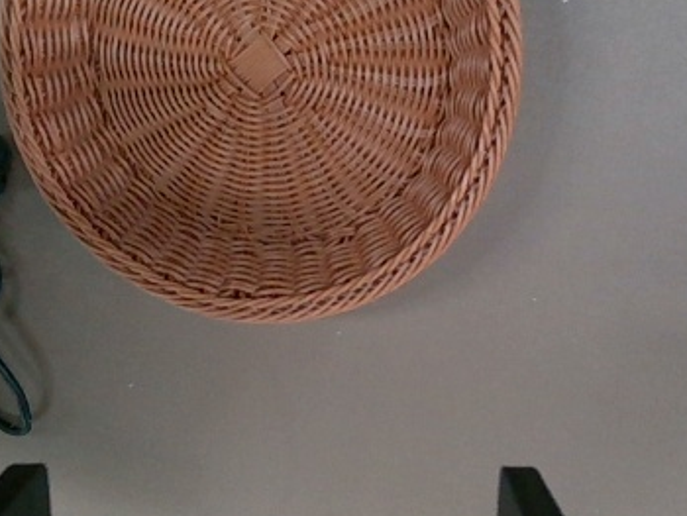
[request] For my depth test, please say which of pixel (299, 407) and the reddish-brown wicker basket near (258, 50) is the farther object.
[reply] Pixel (299, 407).
[request] Any idea how far pixel (154, 279) is from the reddish-brown wicker basket near (258, 50)? No need to be exact. Write numbers in words.
[reply] One hundred forty-nine millimetres.
[request] How far are pixel (299, 407) and pixel (599, 252) from each other? No need to be exact. Write numbers in words.
[reply] Two hundred twenty-four millimetres.
[request] Say the depth of pixel (99, 216). No need to be exact. Write numbers in words.
[reply] Four hundred fifty-nine millimetres.
[request] How far does the camera sit from pixel (650, 465)? No need to be exact. Write numbers in words.
[reply] Five hundred two millimetres.
[request] Tell me the distance between the camera and pixel (599, 252). No need to be exact. Write numbers in words.
[reply] Four hundred sixty-four millimetres.
